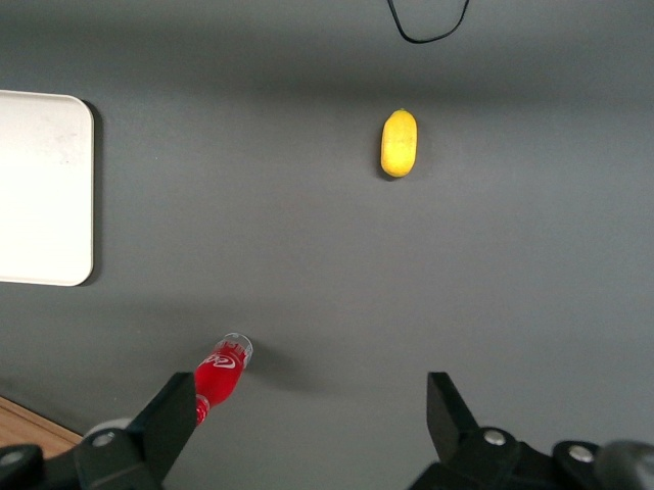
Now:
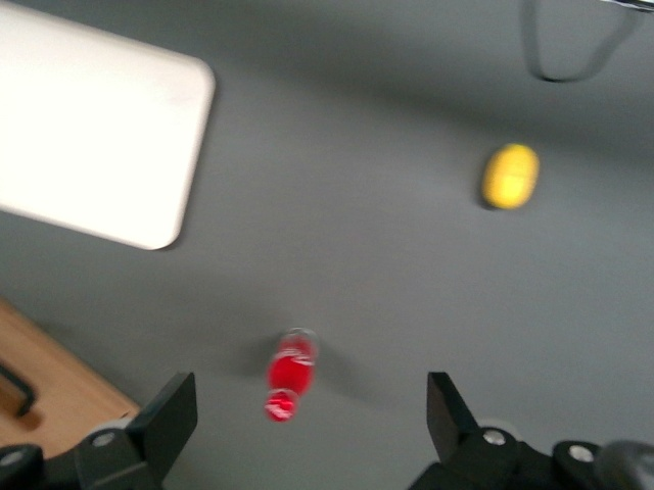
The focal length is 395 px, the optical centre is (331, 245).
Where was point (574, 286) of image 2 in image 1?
[490, 237]
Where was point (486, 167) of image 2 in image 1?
[376, 140]
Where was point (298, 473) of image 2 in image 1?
[264, 474]
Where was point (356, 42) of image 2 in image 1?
[222, 46]
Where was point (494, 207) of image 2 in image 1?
[393, 177]
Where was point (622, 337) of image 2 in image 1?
[549, 277]
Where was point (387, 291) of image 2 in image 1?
[308, 280]
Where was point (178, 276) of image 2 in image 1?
[103, 306]
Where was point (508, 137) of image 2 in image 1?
[390, 106]
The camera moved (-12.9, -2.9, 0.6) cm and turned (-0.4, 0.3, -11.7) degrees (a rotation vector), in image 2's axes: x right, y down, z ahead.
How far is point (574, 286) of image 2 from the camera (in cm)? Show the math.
Match in image 1: (490, 237)
Lens distortion: small
Without the rotation = (490, 237) rotated by (0.4, -0.3, 11.7) degrees = (486, 266)
Shift in x = 486 - 574 = -88 px
Pixels from centre = 486 - 331 = 155 px
Depth = (focal length * move right - pixels from centre * move ahead) / shift = (395 * (-12.9) - 155 * 0.6) / (-88) = (-5095.5 - 93) / (-88) = -5188.5 / (-88) = 59.0 cm
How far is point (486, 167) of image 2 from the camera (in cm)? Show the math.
Match in image 1: (376, 140)
Lens distortion: small
Without the rotation = (376, 140) rotated by (0.4, -0.3, 11.7) degrees = (395, 148)
Shift in x = 395 - 486 = -91 px
Pixels from centre = 395 - 331 = 64 px
Depth = (focal length * move right - pixels from centre * move ahead) / shift = (395 * (-12.9) - 64 * 0.6) / (-91) = (-5095.5 - 38.4) / (-91) = -5133.9 / (-91) = 56.4 cm
